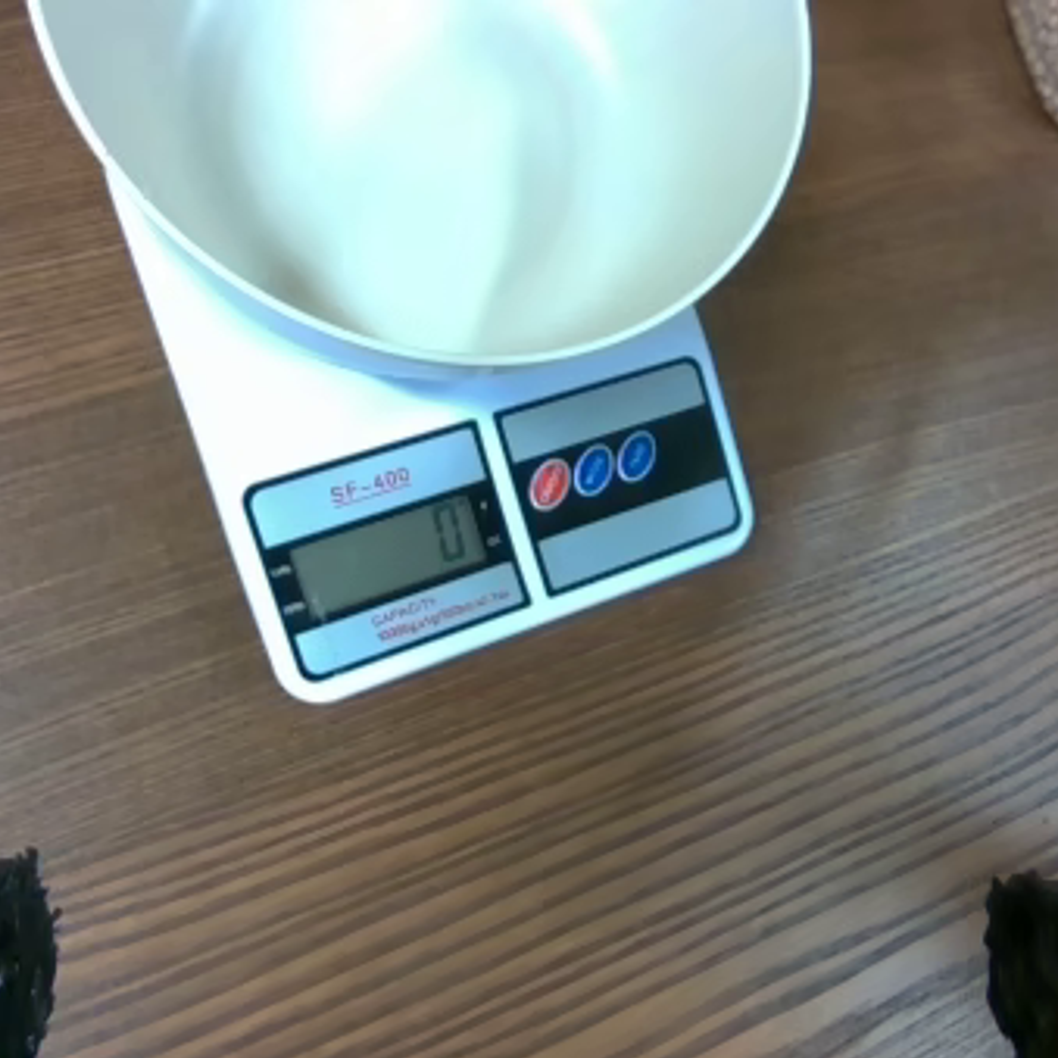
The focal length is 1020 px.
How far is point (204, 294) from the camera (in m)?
0.268
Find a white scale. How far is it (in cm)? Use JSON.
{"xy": [450, 510], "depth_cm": 28.6}
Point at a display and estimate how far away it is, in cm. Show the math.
Position in the image: (401, 550)
Edge pixels: (299, 587), (474, 529)
Size in pixels = √((474 − 299)² + (587 − 529)²) = 184 px
Real size ≈ 5.1 cm
Depth = focal length × real size / size in pixels = 1020 × 5.1 / 184 = 28.3 cm
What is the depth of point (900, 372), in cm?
35.6
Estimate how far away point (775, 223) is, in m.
0.348
